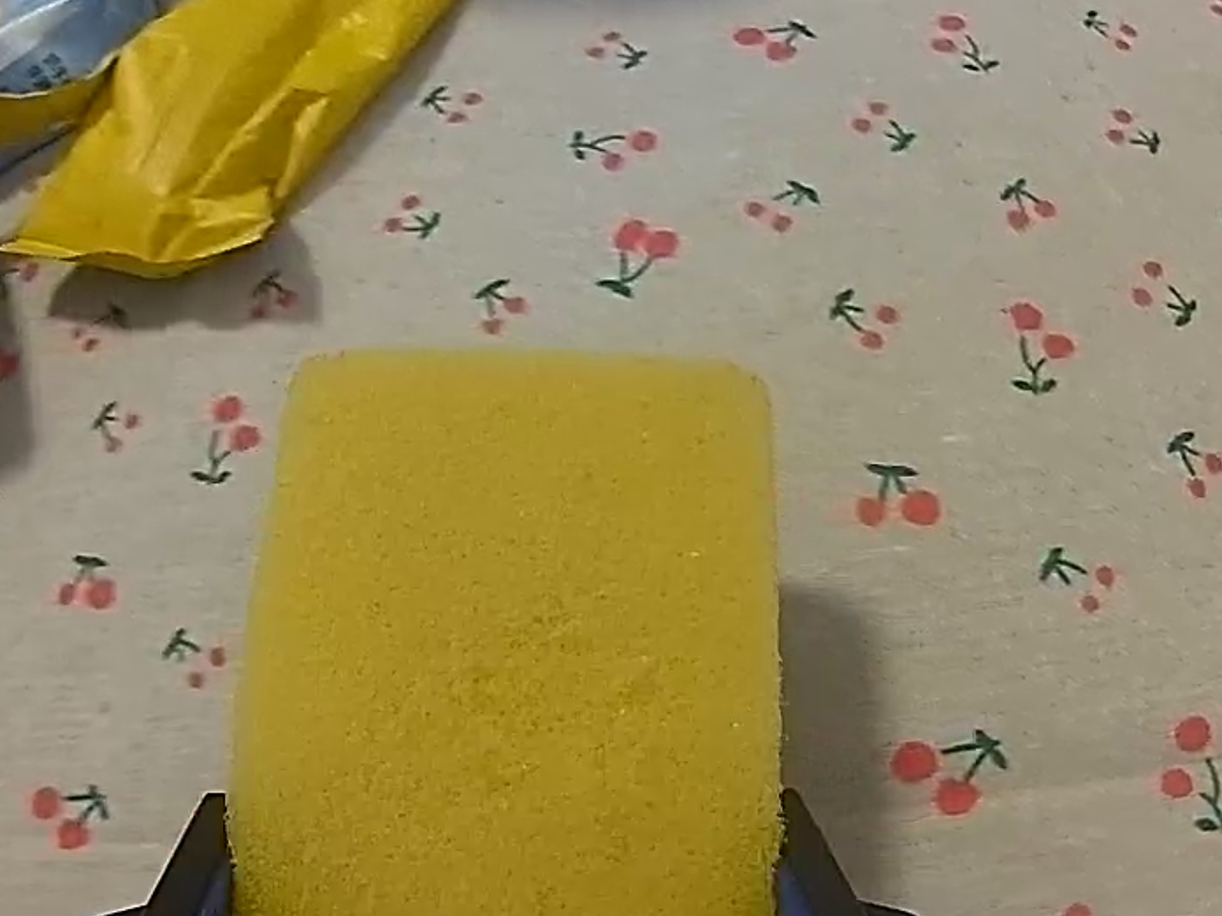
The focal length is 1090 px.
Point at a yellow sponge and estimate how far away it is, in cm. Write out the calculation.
Location: (507, 712)
Opposite edges: (229, 734), (781, 734)
Span in pixels = 781 - 229 = 552 px
True span ≈ 5.8 cm
Distance from the camera = focal length · true span / span in pixels = 1090 · 5.8 / 552 = 11.5 cm
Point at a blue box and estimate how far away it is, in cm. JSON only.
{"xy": [44, 4], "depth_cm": 23.5}
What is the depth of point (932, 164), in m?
0.193
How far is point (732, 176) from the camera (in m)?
0.202
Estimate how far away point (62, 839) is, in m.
0.183
